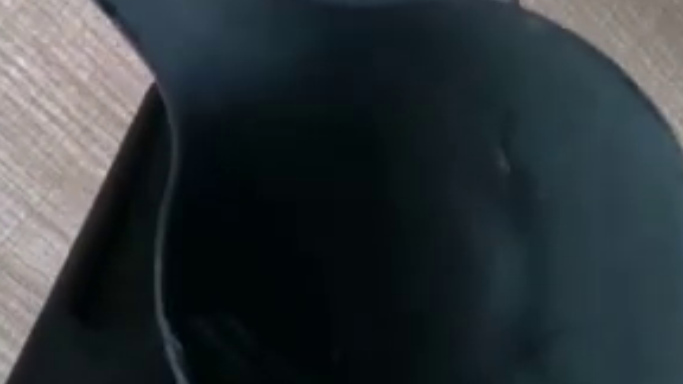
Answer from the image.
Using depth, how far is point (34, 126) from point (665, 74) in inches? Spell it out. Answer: Seven inches
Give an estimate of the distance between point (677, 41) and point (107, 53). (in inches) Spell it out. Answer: Six inches
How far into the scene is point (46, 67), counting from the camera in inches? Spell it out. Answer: Seven inches
